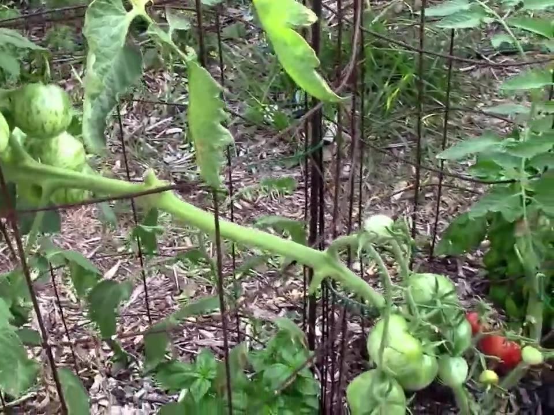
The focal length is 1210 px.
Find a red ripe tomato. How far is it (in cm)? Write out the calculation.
Position in the image: (501, 350)
Edge pixels: (480, 339), (520, 360)
Size in the image = sqrt((520 - 480)^2 + (360 - 339)^2) = 45 px
Actual size: about 4.7 cm
Depth = focal length * actual size / size in the image = 1210 * 4.7 / 45 = 126.4 cm
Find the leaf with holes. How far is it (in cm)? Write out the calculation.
Position in the image: (206, 122)
Edge pixels: (193, 54), (215, 185)
Size in the image = sqrt((215 - 193)^2 + (185 - 54)^2) = 133 px
Actual size: about 8.8 cm
Depth = focal length * actual size / size in the image = 1210 * 8.8 / 133 = 80.1 cm
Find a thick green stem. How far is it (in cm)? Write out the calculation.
Position in the image: (195, 220)
Edge pixels: (15, 155), (384, 300)
Size in the image = sqrt((384 - 15)^2 + (300 - 155)^2) = 396 px
Actual size: about 32.3 cm
Depth = focal length * actual size / size in the image = 1210 * 32.3 / 396 = 98.7 cm
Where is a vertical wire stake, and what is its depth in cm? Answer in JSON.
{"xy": [10, 210], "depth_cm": 87.5}
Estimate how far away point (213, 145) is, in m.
0.810
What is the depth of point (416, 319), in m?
0.969
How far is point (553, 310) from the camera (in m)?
1.335
